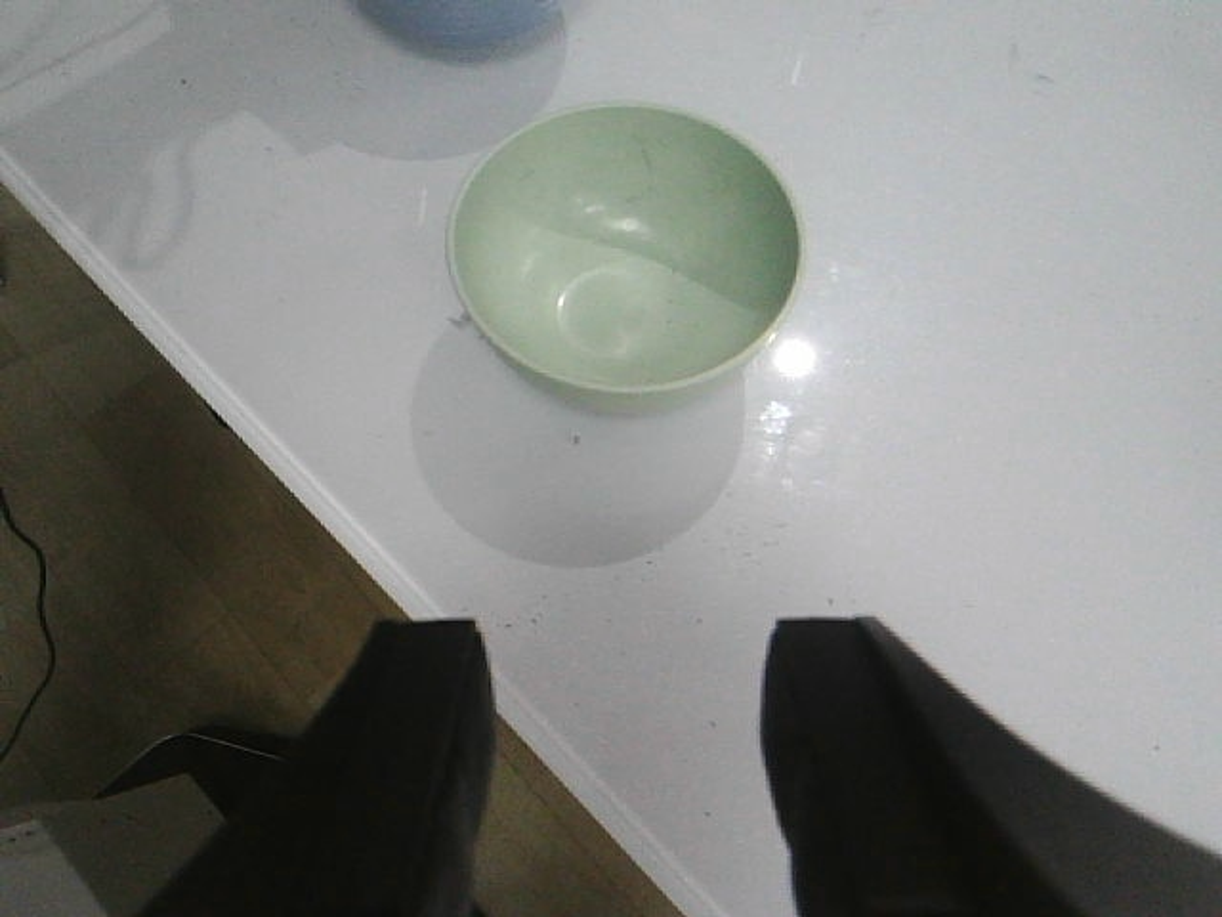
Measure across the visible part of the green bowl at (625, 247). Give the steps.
Actual span ≈ 13.1 cm
Opposite edges: (467, 183), (782, 316)
Apparent span = √((782 - 467)² + (316 - 183)²) = 342 px
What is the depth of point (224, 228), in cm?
42.7
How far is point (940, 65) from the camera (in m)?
0.48
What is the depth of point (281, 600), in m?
1.13
